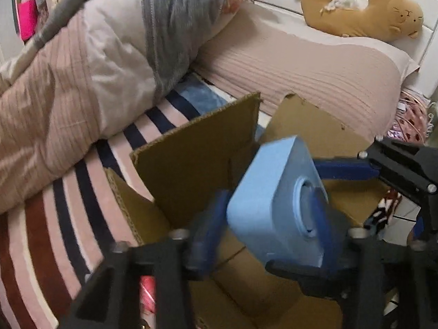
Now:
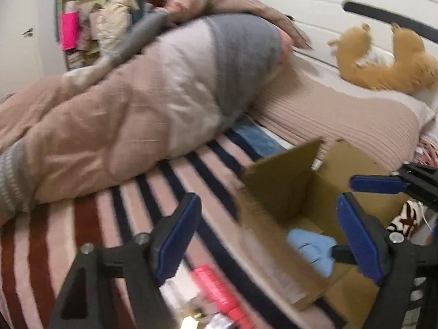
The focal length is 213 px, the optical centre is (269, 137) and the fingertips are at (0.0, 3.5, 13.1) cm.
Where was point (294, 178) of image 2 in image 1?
[232, 152]
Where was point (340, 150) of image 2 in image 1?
[289, 108]
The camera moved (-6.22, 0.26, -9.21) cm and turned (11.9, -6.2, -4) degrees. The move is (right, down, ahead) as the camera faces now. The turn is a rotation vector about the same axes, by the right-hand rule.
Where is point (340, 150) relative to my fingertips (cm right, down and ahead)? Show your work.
Match in image 1: (289, 108)
Lens distortion: too large to triangulate
Estimated depth ≈ 32.2 cm
Right of the camera ≈ 11.1 cm
Down from the camera ≈ 1.9 cm
From the fingertips = (right, down, depth) − fingertips = (11.1, 1.9, 32.2) − (0.0, 3.5, 13.1) = (11.1, -1.6, 19.1) cm
If I closed now, would that point be between the fingertips? no
